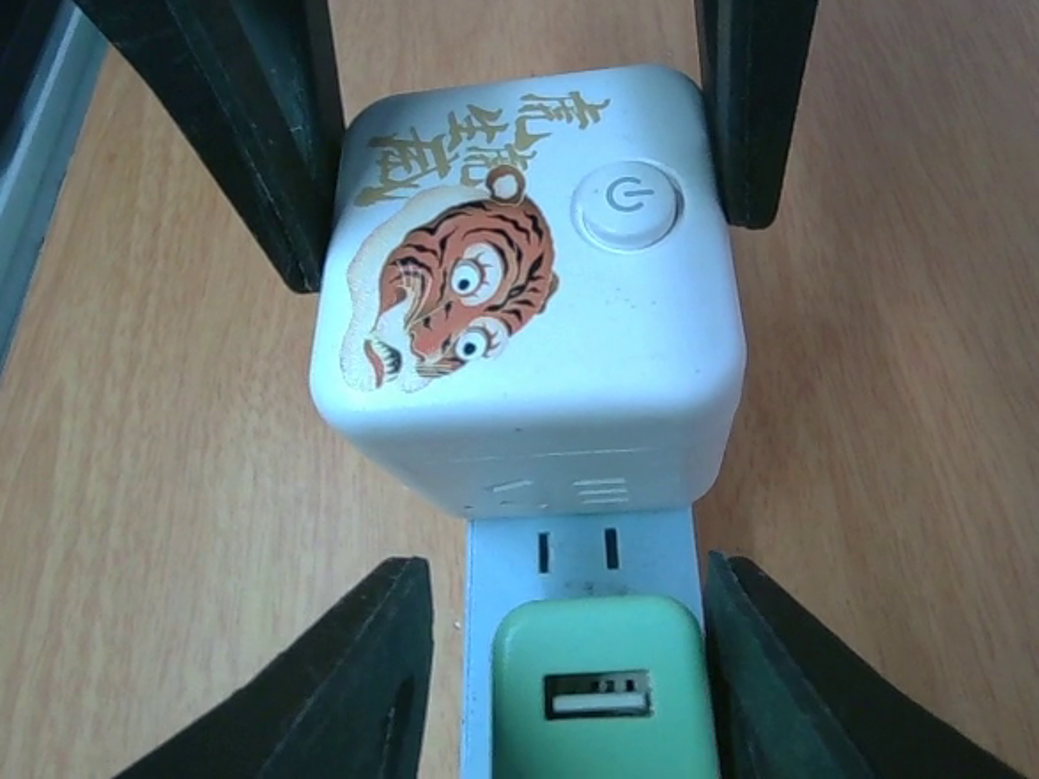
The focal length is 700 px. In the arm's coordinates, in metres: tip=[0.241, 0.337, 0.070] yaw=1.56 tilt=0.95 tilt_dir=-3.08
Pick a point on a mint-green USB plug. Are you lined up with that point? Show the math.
Mint-green USB plug: at (599, 680)
Going straight down, the gripper lands at: (565, 595)
Offset right in the image ≈ 0.005 m
Offset up in the image ≈ -0.012 m
Image right, in the arm's axes = (cos(yaw), sin(yaw)) = (cos(1.56), sin(1.56)) = (0.011, 1.000)
Image up, in the arm's axes = (-sin(yaw), cos(yaw)) = (-1.000, 0.011)
Move = offset right × image right + offset up × image up = 0.005 × (0.011, 1.000) + (-0.012) × (-1.000, 0.011) = (0.012, 0.005) m
Goal = tip + move = (0.241, 0.337) + (0.012, 0.005) = (0.253, 0.342) m
Distance to move = √(0.012² + 0.005²) = 0.013 m
Lined up (within 0.02 m)? 0.013 < 0.02, so yes
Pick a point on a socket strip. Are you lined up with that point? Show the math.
Socket strip: at (528, 558)
Going straight down, the gripper lands at: (565, 595)
Offset right in the image ≈ -0.010 m
Offset up in the image ≈ 0.012 m
Image right, in the arm's axes = (cos(yaw), sin(yaw)) = (cos(1.56), sin(1.56)) = (0.011, 1.000)
Image up, in the arm's axes = (-sin(yaw), cos(yaw)) = (-1.000, 0.011)
Move = offset right × image right + offset up × image up = -0.010 × (0.011, 1.000) + 0.012 × (-1.000, 0.011) = (-0.012, -0.010) m
Goal = tip + move = (0.241, 0.337) + (-0.012, -0.010) = (0.229, 0.327) m
Distance to move = √((-0.012)² + (-0.010)²) = 0.016 m
Lined up (within 0.02 m)? 0.016 < 0.02, so yes
